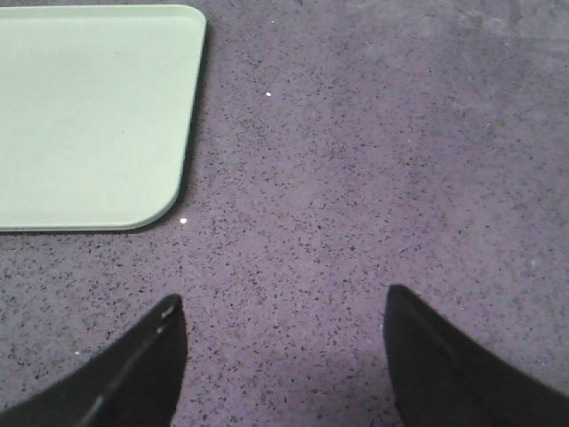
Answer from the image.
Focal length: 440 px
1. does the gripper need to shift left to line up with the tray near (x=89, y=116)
yes
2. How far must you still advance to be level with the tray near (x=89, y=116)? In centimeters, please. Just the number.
26.6
